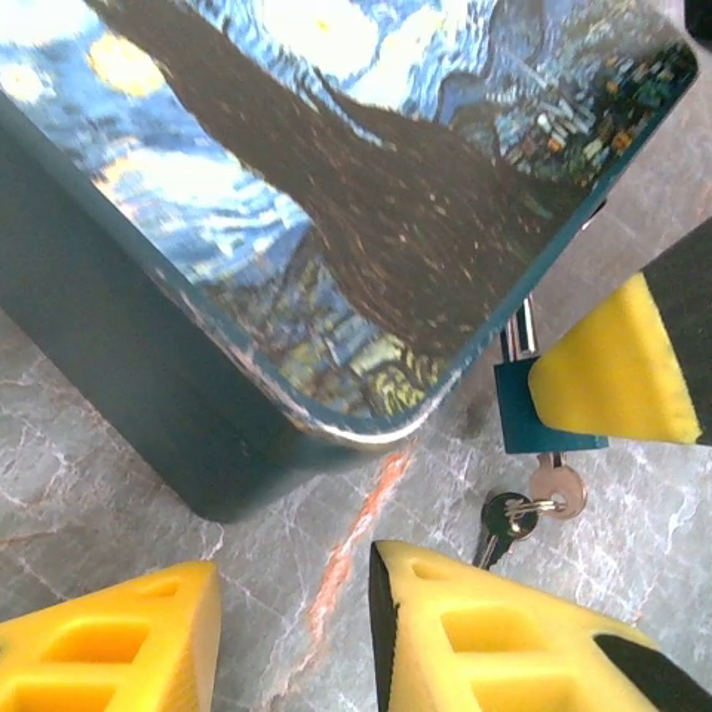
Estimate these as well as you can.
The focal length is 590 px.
How far are the tips of the gripper jaws from the key located at (x=503, y=530)? [mm] About 88 mm.
